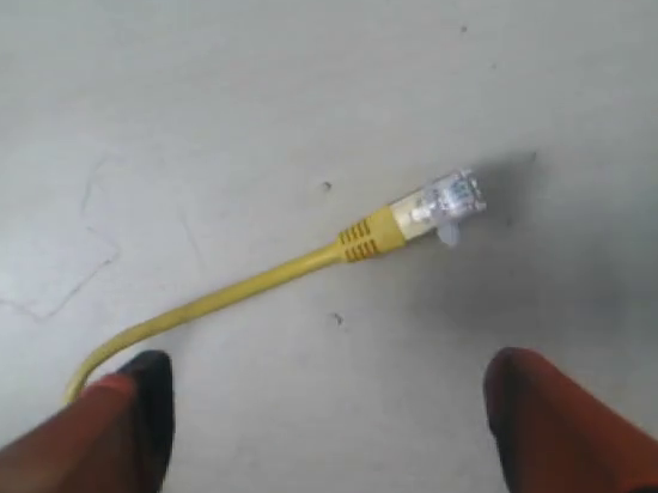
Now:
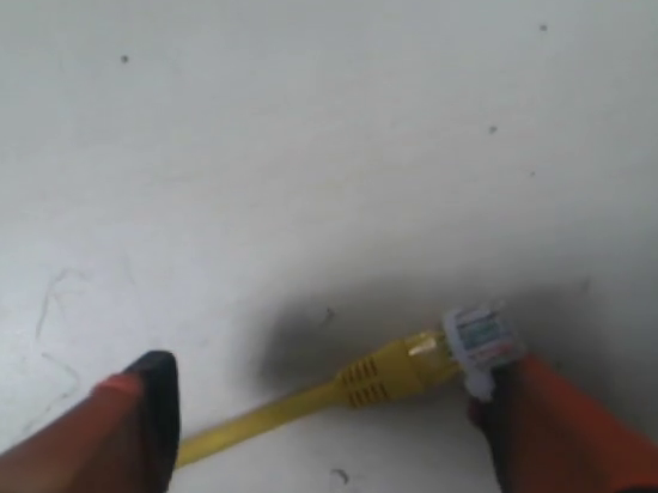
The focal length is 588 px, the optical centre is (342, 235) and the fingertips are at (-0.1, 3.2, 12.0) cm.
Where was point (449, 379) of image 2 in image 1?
[426, 233]
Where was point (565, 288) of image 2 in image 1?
[518, 158]
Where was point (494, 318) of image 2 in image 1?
[462, 182]
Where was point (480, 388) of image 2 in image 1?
[449, 236]
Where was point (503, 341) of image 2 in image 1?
[468, 200]
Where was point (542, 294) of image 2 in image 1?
[500, 163]
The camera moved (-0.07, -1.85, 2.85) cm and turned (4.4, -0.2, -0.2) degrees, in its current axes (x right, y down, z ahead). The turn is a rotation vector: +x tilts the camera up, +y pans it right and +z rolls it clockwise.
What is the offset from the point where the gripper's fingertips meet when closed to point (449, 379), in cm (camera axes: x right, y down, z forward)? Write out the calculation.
Match in image 1: (426, 233)
Lens distortion: small
Corrected for the turn = (426, 233) rotated by (-4.4, 0.2, 0.2) degrees = (428, 279)
Disparity in y = 279 - 379 = -100 px
Pixels from centre = 279 - 235 = 44 px
Depth = (focal length × move down - pixels from centre × move ahead) / disparity = (588 × (-1.85) - 44 × 2.85) / (-100) = (-1087.8 - 125.4) / (-100) = -1213.2 / (-100) = 12.1 cm
Right of the camera = (x - centre x) × depth / focal length = (449 - 342) × 12.1 / 588 = 2.2 cm
Down from the camera = (y - centre y) × depth / focal length = (379 - 235) × 12.1 / 588 = 3.0 cm
Offset = (right, down, depth) - fingertips = (2.2, 3.0, 12.1) - (-0.1, 3.2, 12.0) = (2.3, -0.2, 0.1) cm
Between the fingers? maybe
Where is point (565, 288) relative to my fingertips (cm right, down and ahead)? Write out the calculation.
Match in image 1: (518, 158)
Lens distortion: small
Corrected for the turn = (518, 158) rotated by (-4.4, 0.2, 0.2) degrees = (519, 204)
Disparity in y = 204 - 288 = -84 px
Pixels from centre = 204 - 235 = -31 px
Depth = (focal length × move down - pixels from centre × move ahead) / disparity = (588 × (-1.85) - (-31) × 2.85) / (-84) = (-1087.8 - (-88.35)) / (-84) = -999.45 / (-84) = 11.9 cm
Right of the camera = (x - centre x) × depth / focal length = (565 - 342) × 11.9 / 588 = 4.5 cm
Down from the camera = (y - centre y) × depth / focal length = (288 - 235) × 11.9 / 588 = 1.1 cm
Offset = (right, down, depth) - fingertips = (4.5, 1.1, 11.9) - (-0.1, 3.2, 12.0) = (4.6, -2.1, -0.1) cm
Between the fingers? no
